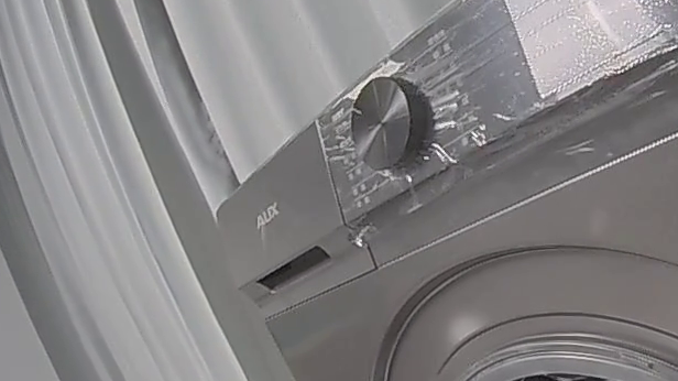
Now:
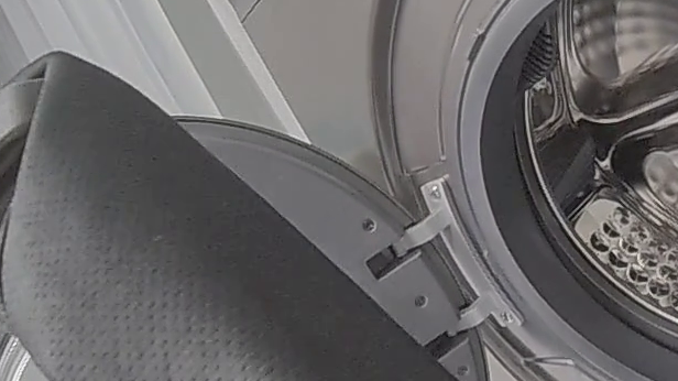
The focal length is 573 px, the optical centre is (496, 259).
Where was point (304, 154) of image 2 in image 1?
out of view
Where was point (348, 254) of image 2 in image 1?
out of view
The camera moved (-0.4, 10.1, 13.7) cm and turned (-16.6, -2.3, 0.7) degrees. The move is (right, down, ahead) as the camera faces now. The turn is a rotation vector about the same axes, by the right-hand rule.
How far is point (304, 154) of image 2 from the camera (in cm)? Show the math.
In image 1: out of view, so can't triangulate
Estimated depth ≈ 38.3 cm
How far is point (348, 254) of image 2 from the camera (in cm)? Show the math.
In image 1: out of view, so can't triangulate
Estimated depth ≈ 39.4 cm
